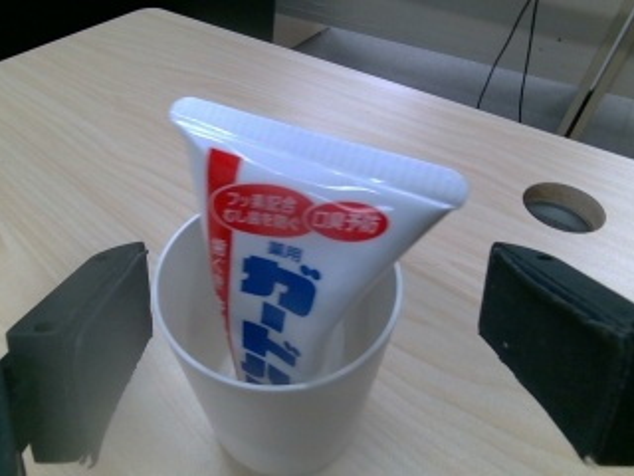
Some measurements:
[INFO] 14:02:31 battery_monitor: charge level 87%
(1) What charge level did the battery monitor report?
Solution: 87%
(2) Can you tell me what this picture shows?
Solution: A white tube with red and blue Japanese lettering stands in a white cup on a table, between two dark gripper fingers.
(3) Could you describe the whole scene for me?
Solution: A white cup holding a white tube with Japanese writing sits on a pale, wood-grained table. Dark gripper fingers reach in from the left and right edges, and there is a round hole in the tabletop on the right. Beyond the table, a couple of thin dark cables hang in front of a greyish background.
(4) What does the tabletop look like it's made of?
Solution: Light wood or wood-look laminate
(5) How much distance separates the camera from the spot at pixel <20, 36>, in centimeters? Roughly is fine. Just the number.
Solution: 82
